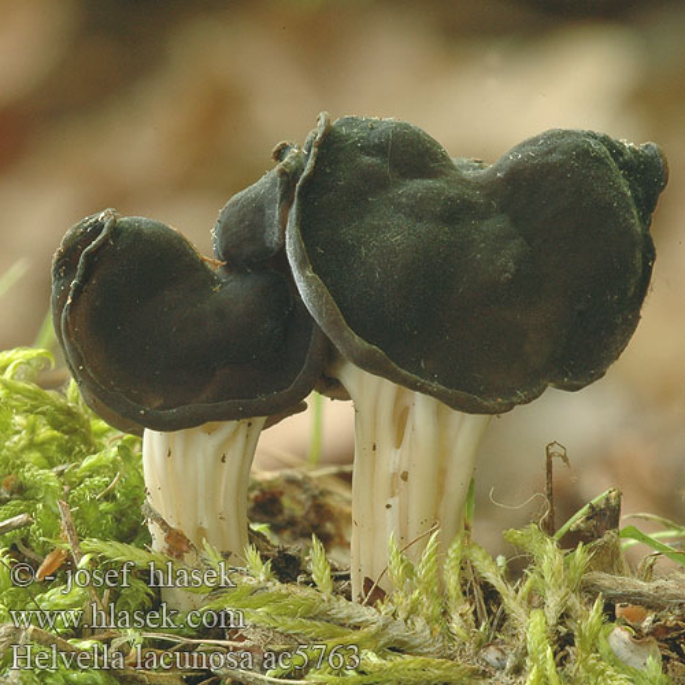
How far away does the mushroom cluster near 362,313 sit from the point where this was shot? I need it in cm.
13.8 cm
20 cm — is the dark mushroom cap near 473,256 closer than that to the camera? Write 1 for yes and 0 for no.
1
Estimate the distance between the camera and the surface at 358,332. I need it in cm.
13.8 cm
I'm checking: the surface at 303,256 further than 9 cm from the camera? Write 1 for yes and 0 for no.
1
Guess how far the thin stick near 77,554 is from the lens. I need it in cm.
14.8 cm
